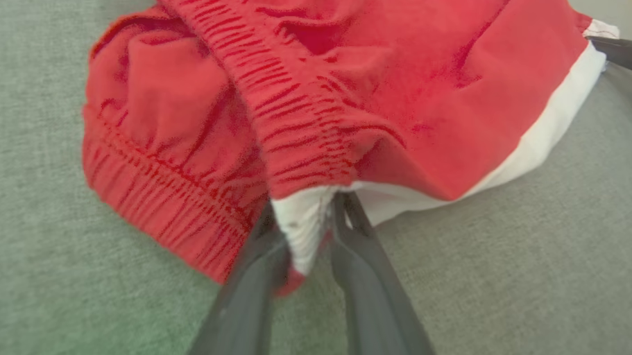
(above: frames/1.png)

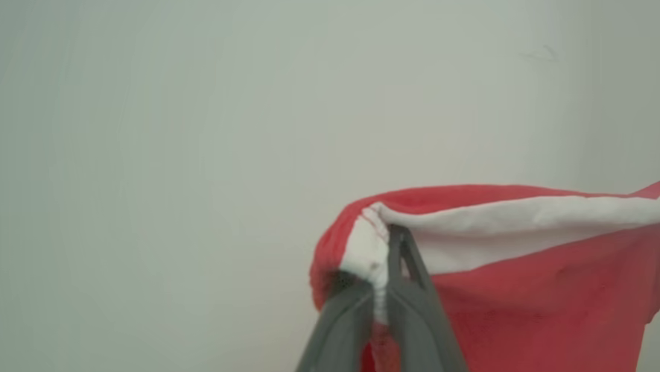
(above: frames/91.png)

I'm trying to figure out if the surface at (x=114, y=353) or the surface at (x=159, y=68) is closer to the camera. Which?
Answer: The surface at (x=114, y=353).
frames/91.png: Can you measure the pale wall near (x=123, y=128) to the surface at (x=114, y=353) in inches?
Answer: 5.7 in.
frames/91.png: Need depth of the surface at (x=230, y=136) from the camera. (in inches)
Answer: 11.5 in.
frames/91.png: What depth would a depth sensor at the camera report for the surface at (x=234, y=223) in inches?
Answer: 11.0 in.
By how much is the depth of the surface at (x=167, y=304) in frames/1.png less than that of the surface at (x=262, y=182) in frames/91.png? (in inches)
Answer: 8.2 in.
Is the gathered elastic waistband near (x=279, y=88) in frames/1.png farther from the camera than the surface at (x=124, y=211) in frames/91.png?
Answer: No.
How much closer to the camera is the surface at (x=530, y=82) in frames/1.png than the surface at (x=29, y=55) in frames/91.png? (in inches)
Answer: 2.0 in.
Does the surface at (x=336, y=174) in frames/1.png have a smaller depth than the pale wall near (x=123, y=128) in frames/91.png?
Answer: Yes.
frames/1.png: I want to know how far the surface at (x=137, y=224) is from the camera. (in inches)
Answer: 4.0 in.
